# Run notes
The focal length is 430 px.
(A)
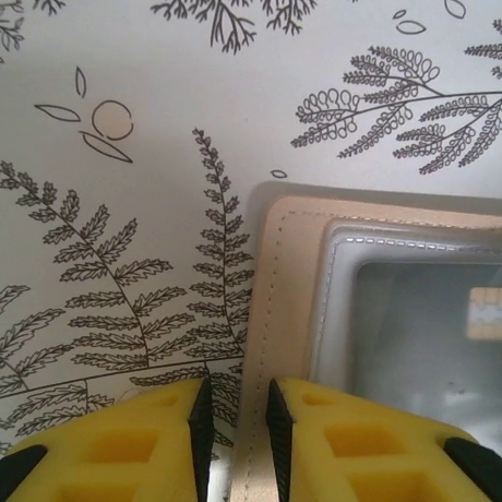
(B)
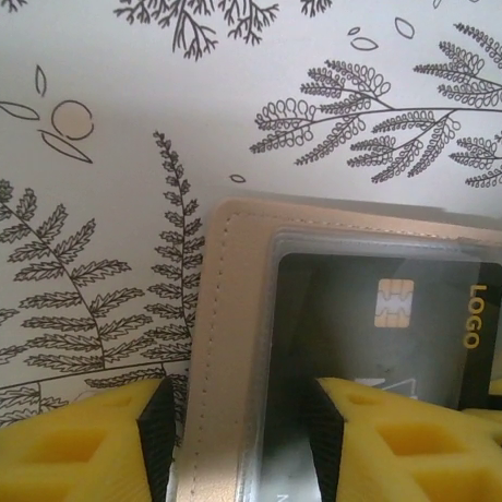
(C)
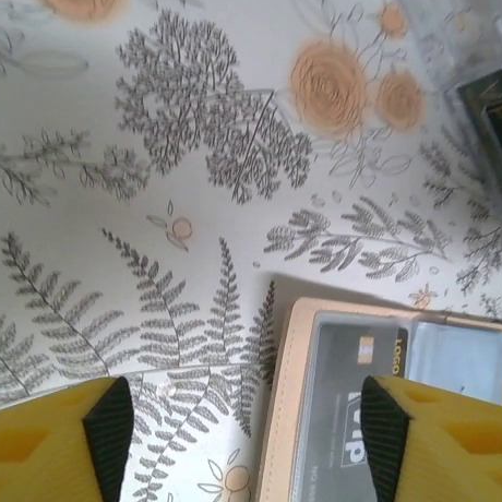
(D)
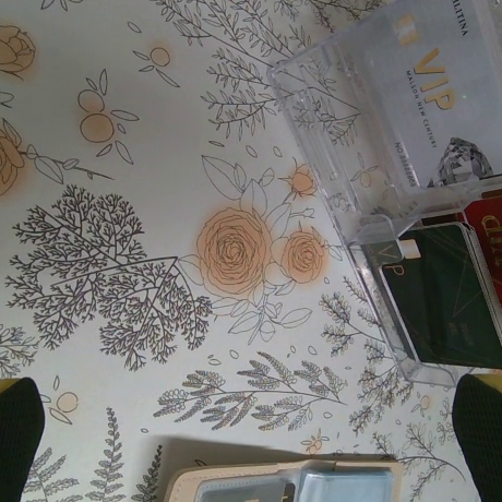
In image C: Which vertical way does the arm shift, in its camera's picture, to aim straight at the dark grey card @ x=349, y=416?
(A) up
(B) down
B

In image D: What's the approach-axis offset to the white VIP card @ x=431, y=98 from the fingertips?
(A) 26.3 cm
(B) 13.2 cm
B

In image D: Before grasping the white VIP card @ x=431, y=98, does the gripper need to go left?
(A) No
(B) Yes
A

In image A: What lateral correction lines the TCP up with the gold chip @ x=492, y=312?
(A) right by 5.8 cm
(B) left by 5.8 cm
A

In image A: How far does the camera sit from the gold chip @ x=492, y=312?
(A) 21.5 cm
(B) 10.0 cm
B

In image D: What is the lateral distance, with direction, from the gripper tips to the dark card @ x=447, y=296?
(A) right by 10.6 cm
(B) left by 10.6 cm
A

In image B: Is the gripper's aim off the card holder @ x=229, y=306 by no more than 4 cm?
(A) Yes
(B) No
A

